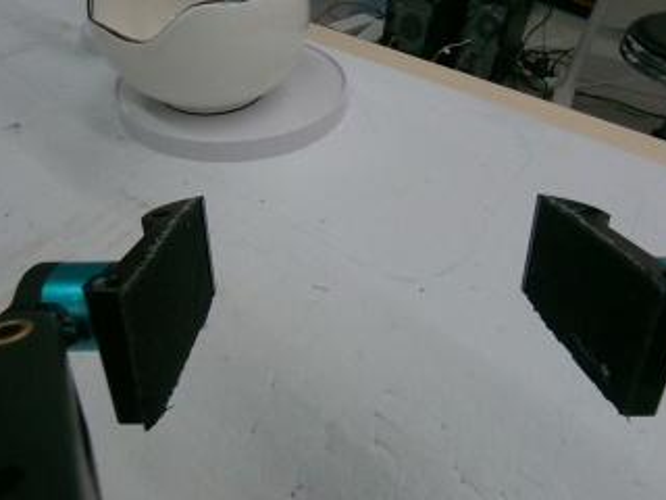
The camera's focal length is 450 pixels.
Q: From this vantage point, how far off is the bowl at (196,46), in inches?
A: The distance from the camera to the bowl at (196,46) is 9.3 in.
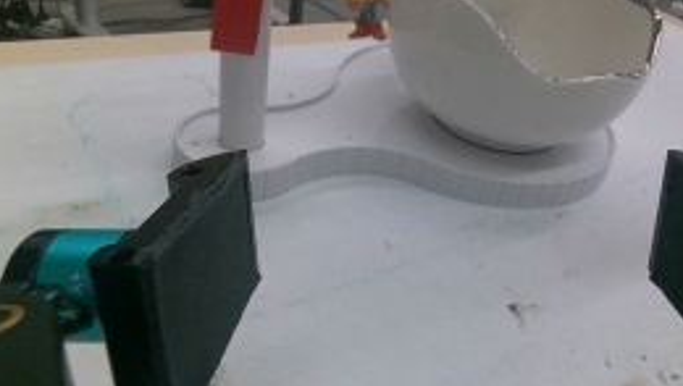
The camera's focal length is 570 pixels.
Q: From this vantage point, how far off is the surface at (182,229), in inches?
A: The distance from the camera to the surface at (182,229) is 2.8 in.
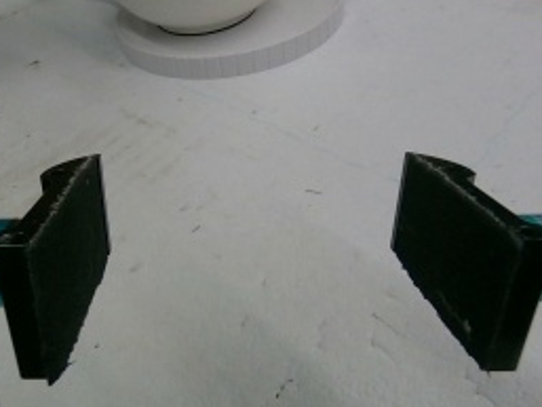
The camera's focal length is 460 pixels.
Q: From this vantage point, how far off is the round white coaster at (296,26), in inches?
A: The distance from the camera to the round white coaster at (296,26) is 11.6 in.
